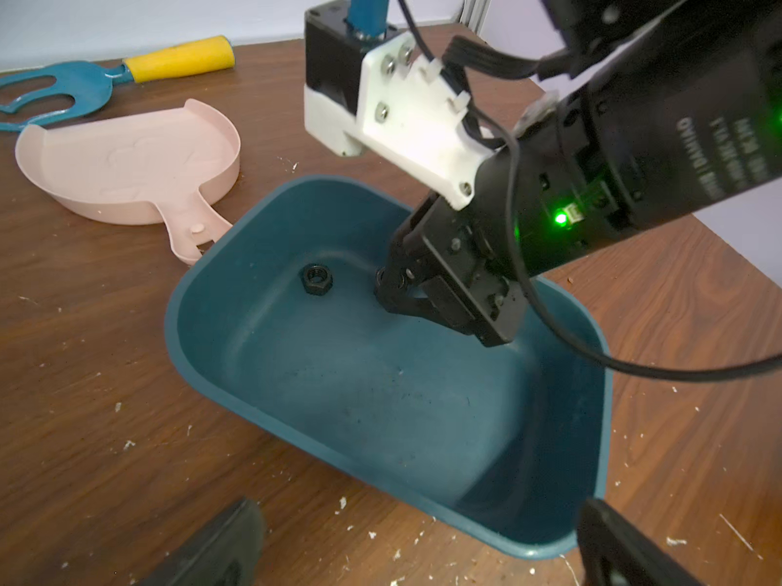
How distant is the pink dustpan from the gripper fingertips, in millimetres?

336

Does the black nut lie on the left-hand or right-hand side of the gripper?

left

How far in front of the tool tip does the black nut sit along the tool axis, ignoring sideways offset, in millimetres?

184

